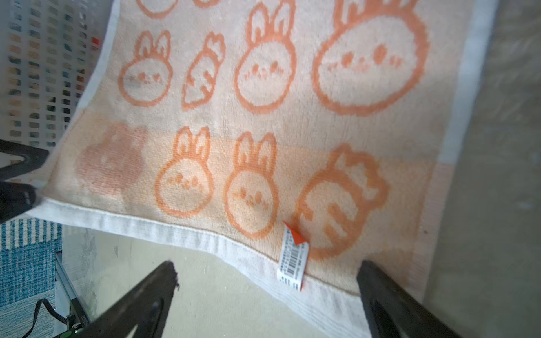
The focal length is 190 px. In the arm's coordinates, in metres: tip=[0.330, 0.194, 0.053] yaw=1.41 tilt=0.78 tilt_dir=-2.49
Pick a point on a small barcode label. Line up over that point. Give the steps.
Small barcode label: pixel (292, 263)
Going straight down, the gripper lands at: (291, 255)
Offset right in the image ≈ 0.000 m
Offset up in the image ≈ -0.005 m
Image right, in the arm's axes = (cos(yaw), sin(yaw)) = (cos(1.41), sin(1.41)) = (0.160, 0.987)
Image up, in the arm's axes = (-sin(yaw), cos(yaw)) = (-0.987, 0.160)
Move = offset right · image right + offset up · image up = 0.000 · (0.160, 0.987) + (-0.005) · (-0.987, 0.160) = (0.005, -0.001) m
Goal = tip + move = (0.330, 0.194) + (0.005, -0.001) = (0.335, 0.193) m
Distance to move = √(0.005² + (-0.001)²) = 0.005 m
Lined up to begin with (within 0.02 m)? 0.005 < 0.02, so yes
